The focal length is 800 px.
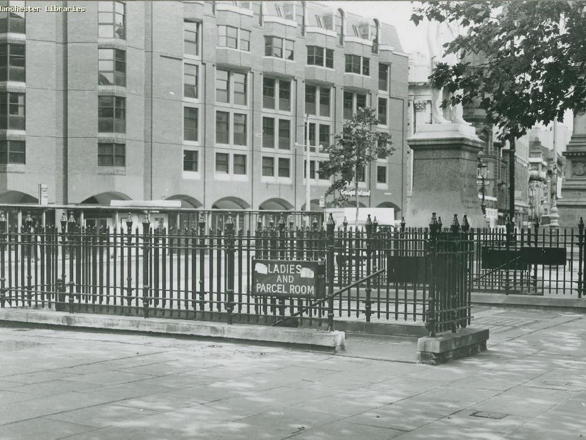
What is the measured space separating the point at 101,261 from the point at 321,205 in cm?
5206

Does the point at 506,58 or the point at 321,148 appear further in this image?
the point at 321,148

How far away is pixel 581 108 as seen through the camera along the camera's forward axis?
1194 centimetres

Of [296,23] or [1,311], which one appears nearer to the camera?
[1,311]

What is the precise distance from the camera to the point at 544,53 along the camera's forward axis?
11230mm

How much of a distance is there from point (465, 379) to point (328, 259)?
2.90 metres

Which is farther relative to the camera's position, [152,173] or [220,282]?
[152,173]

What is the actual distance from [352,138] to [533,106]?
44.2 m

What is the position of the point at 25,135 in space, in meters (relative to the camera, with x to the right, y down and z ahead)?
(-17.22, -5.44, 51.76)

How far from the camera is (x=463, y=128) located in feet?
65.9

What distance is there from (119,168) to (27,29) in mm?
10596

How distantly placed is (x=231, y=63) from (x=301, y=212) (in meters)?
24.1

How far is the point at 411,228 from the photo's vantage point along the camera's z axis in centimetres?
1744

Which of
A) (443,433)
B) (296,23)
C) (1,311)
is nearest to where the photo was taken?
(443,433)

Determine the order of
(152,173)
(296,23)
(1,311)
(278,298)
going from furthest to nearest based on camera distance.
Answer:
(296,23), (152,173), (1,311), (278,298)

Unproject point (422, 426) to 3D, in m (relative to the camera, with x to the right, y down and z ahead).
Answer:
(1.12, 1.80, 6.97)

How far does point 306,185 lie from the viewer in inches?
2682

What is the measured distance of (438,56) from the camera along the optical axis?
2057cm

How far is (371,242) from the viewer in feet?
43.3

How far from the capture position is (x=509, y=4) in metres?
11.9

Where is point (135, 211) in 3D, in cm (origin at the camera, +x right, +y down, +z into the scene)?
(-896, -47, 4574)

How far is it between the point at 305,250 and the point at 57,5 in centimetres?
4623

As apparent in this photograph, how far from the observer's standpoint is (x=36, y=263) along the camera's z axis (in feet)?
44.3
